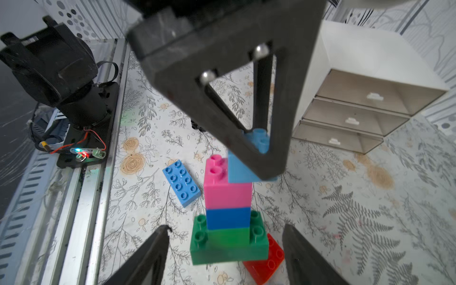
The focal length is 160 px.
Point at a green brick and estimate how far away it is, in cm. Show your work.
Pixel: (227, 238)
Edge pixels: (208, 239), (249, 236)
Span in pixels = sqrt((249 - 208)^2 + (239 - 236)^2) = 41 px
Physical span ≈ 3.2 cm
Depth = focal length * physical span / span in pixels = 160 * 3.2 / 41 = 12.5 cm
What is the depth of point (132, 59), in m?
0.445
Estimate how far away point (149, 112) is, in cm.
34.6
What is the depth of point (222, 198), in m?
0.106
